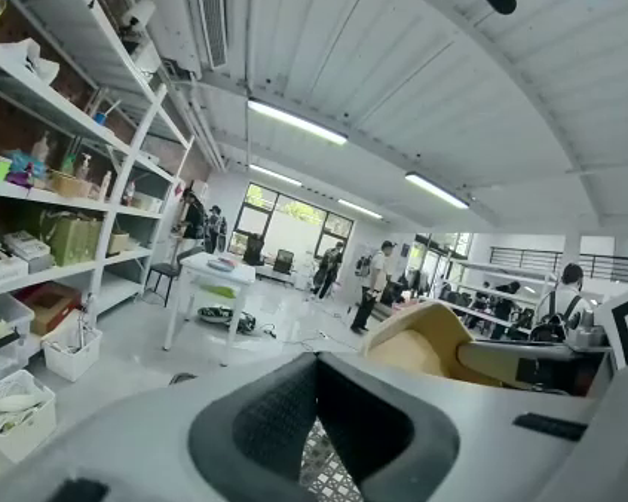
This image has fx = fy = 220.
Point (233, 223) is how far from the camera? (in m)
4.89 m
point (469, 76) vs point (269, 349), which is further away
Point (269, 349)
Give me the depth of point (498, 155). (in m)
2.13 m
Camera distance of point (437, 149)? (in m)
2.57 m
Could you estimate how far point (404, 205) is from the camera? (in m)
4.89 m
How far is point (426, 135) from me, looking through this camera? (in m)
2.39 m
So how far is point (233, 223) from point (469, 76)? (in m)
4.80 m
